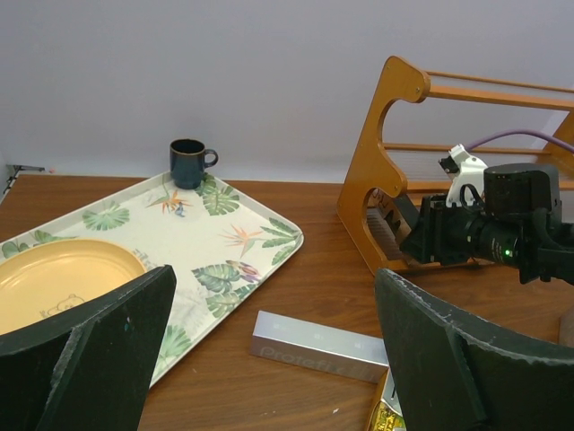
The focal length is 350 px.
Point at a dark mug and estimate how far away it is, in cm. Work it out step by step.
Pixel: (188, 162)
Edge pixels: (173, 181), (201, 142)
Size in the image = √((201 − 173)² + (181 − 142)²) = 48 px
True size ≈ 9.1 cm
Distance from the camera = focal length × true size / size in the image = 350 × 9.1 / 48 = 66.4 cm
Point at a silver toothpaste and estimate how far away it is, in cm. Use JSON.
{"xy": [318, 346], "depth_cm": 42.2}
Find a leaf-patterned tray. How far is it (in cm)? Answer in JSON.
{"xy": [224, 242], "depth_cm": 57.7}
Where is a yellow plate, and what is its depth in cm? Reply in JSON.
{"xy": [54, 278], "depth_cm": 45.7}
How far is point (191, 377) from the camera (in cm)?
40.6
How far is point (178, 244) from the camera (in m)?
0.555
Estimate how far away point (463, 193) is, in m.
0.475
